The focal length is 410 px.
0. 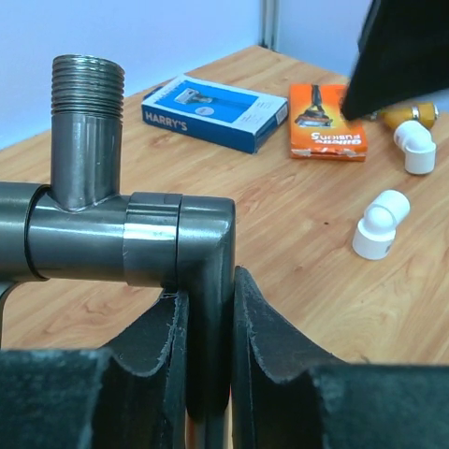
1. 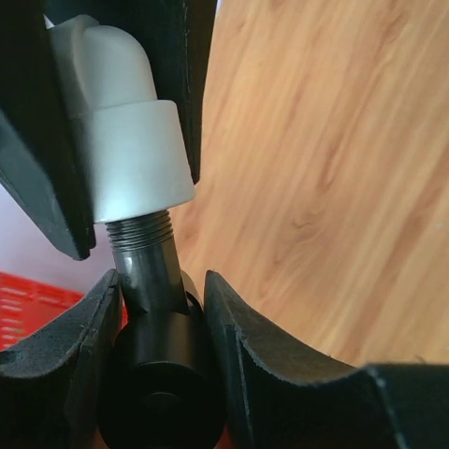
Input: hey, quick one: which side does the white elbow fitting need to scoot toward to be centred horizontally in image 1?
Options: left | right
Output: right
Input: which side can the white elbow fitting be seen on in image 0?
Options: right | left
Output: right
